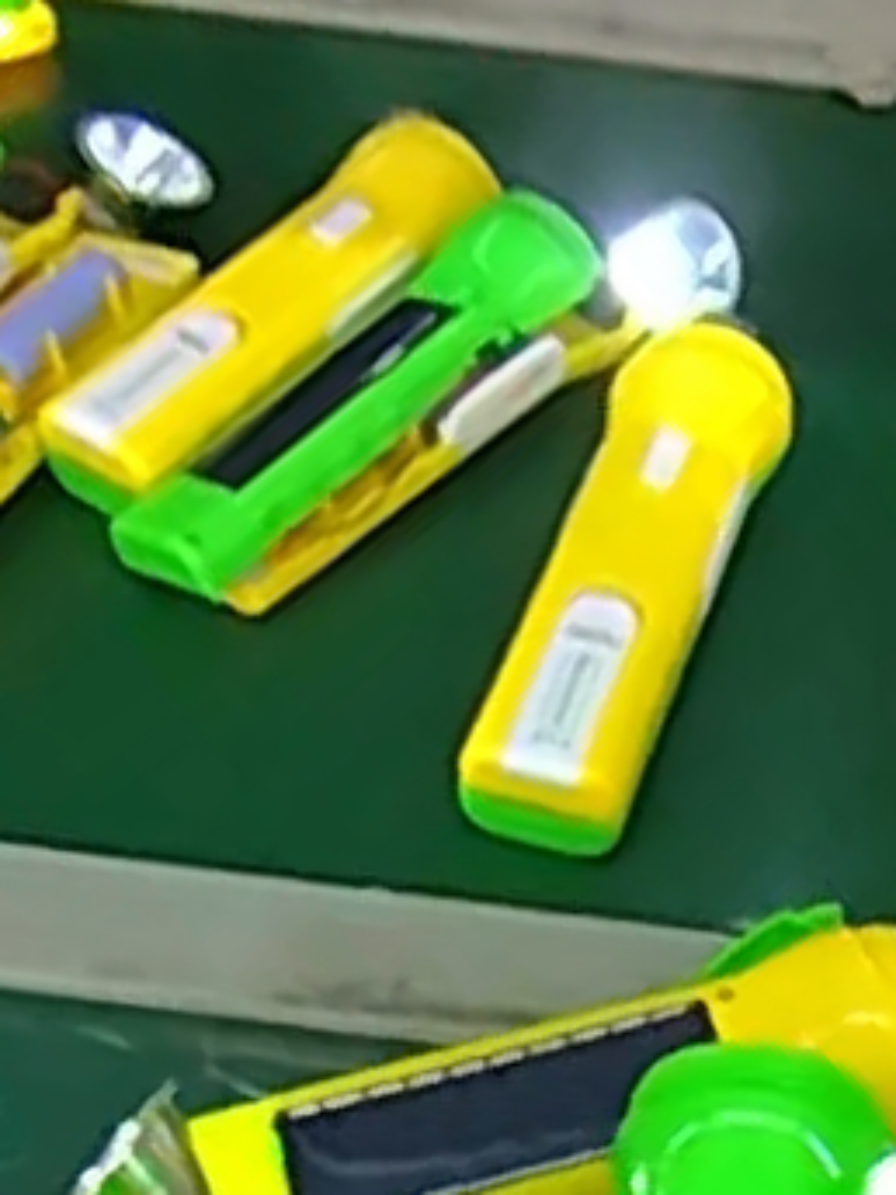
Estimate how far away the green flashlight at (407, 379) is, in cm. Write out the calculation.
Edges: (131, 571), (592, 239)
Physical size ≈ 16.6 cm
Size in pixels = √((592 - 131)² + (571 - 239)²) = 568 px
Focal length ≈ 2220 px
Depth = focal length · physical size / size in pixels = 2220 · 16.6 / 568 = 64.9 cm
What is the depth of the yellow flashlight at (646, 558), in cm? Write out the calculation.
Edges: (737, 325), (522, 843)
Physical size ≈ 15.3 cm
Size in pixels = √((737 - 522)² + (843 - 325)²) = 561 px
Depth = focal length · physical size / size in pixels = 2220 · 15.3 / 561 = 60.5 cm
